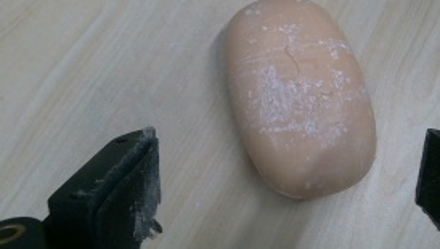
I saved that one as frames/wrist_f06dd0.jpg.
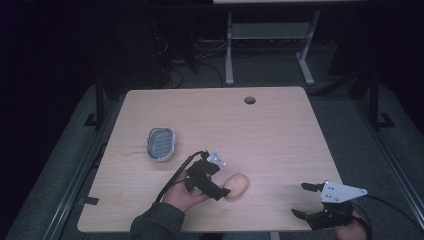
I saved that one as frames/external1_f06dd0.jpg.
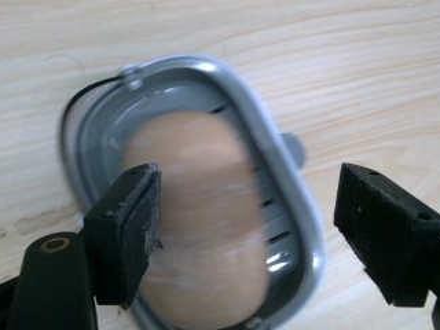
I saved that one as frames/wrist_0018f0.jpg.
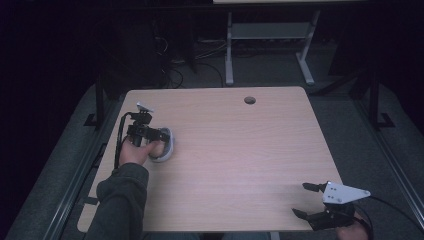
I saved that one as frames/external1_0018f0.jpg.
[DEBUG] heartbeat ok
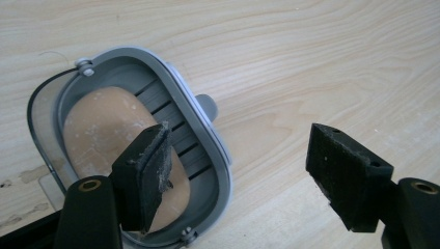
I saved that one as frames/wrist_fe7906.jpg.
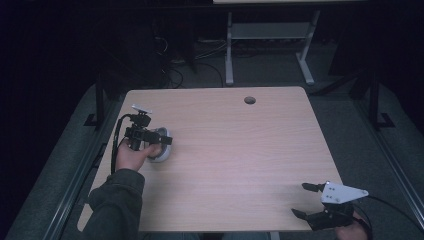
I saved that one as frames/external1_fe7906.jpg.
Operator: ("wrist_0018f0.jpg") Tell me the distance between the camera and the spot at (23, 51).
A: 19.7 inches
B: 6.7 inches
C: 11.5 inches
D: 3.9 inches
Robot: B
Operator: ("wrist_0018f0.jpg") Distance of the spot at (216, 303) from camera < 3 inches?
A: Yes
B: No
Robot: B
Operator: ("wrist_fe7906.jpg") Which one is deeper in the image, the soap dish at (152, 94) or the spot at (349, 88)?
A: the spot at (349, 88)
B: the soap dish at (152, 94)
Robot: A
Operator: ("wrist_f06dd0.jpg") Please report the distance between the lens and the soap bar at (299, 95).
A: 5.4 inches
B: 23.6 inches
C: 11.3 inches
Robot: A
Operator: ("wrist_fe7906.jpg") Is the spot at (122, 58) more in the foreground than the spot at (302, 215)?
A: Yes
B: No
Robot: A
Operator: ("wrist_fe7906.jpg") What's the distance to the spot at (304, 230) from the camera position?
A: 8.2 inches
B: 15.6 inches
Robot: A
